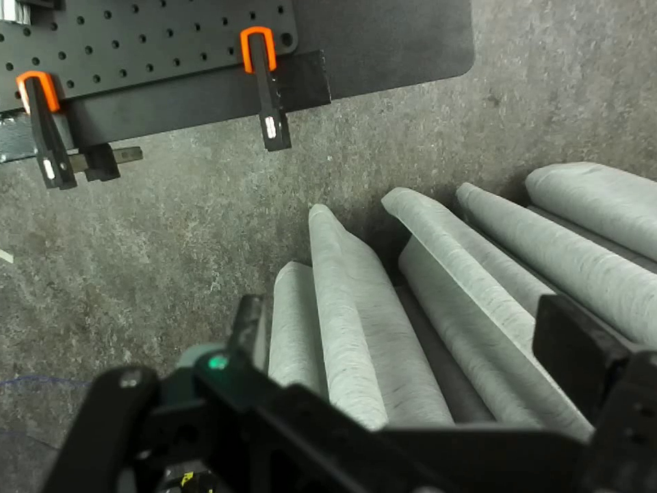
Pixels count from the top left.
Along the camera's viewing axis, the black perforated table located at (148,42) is 0.440 m out.
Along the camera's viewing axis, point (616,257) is 0.846 m out.
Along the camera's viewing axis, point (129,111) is 0.472 m out.
